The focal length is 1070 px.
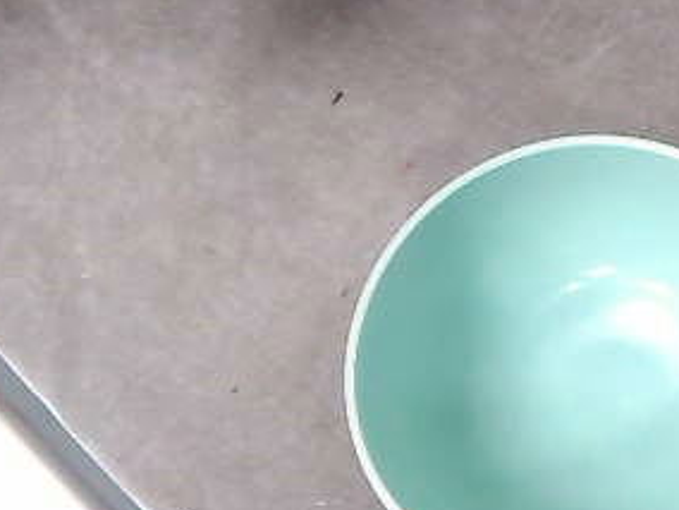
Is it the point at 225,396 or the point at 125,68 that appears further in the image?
the point at 125,68

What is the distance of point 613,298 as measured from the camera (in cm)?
31.8

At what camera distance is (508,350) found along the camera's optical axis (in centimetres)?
32.2

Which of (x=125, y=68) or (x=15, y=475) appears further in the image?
(x=125, y=68)

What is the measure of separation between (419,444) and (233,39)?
202 mm

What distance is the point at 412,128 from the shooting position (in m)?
0.379

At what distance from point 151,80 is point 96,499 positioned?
0.165 metres

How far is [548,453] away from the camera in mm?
307

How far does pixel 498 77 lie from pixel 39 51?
0.207m

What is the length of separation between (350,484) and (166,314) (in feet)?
0.325

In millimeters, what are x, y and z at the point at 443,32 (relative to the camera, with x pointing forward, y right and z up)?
(389, 37, 79)

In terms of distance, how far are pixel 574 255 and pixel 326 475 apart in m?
0.106

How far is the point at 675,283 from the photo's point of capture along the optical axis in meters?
0.304

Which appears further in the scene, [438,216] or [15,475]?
[15,475]

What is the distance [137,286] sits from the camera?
1.324 ft

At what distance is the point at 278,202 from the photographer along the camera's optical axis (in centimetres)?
39.1

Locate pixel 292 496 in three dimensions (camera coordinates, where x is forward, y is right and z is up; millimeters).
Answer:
(344, -15, -78)

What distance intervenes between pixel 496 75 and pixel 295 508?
0.161 metres

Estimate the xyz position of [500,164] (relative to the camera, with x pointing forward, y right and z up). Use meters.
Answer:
(0.300, 0.045, 0.025)

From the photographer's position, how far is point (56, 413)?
1.302 feet

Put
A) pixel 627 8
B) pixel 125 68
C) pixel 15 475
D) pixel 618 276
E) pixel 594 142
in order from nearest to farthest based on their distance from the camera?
pixel 594 142, pixel 618 276, pixel 627 8, pixel 15 475, pixel 125 68

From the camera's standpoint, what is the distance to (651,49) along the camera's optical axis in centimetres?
35.1

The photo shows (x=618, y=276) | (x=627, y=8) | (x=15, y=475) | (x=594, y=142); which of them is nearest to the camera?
(x=594, y=142)
